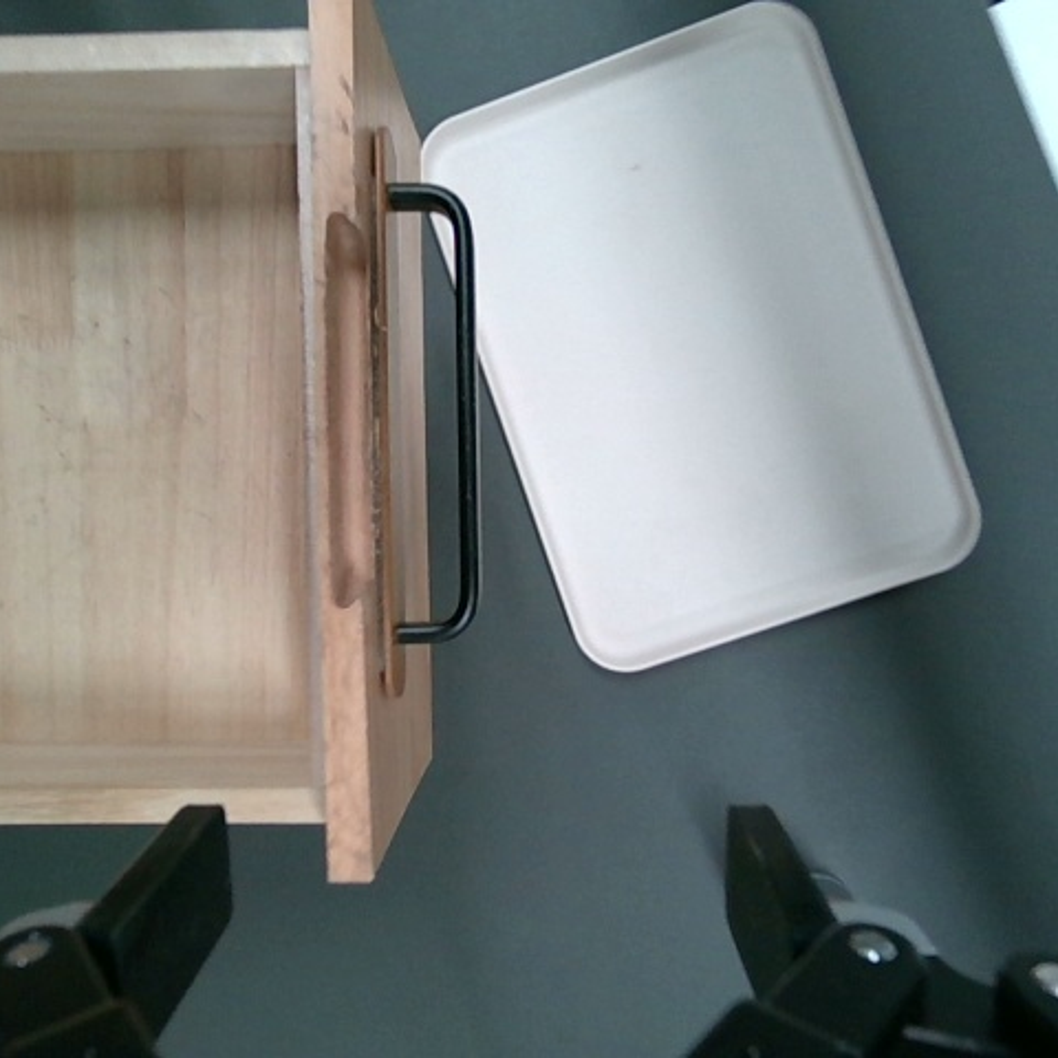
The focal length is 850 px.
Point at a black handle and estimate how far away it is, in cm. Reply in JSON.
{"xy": [406, 197], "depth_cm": 30.5}
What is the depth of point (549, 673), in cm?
57.3
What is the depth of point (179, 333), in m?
0.373
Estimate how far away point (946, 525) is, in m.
0.547
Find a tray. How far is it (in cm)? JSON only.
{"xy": [699, 342], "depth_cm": 55.6}
